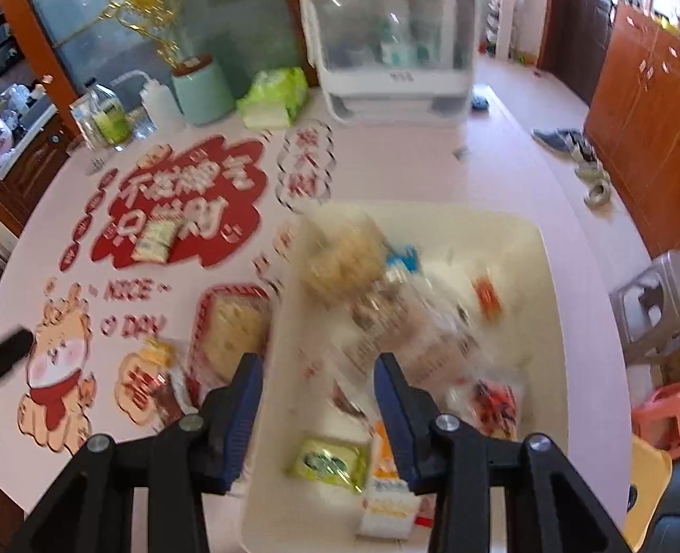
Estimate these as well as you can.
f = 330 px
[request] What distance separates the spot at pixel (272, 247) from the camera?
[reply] 386 mm
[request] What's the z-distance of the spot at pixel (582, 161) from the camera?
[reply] 1365 mm
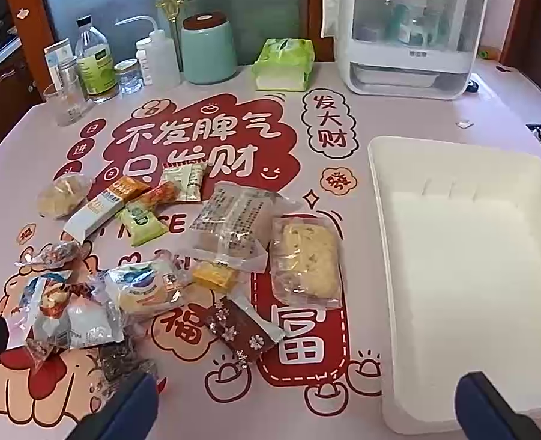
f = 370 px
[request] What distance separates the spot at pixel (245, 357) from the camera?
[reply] 306 mm
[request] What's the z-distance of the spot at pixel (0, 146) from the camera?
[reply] 661 mm
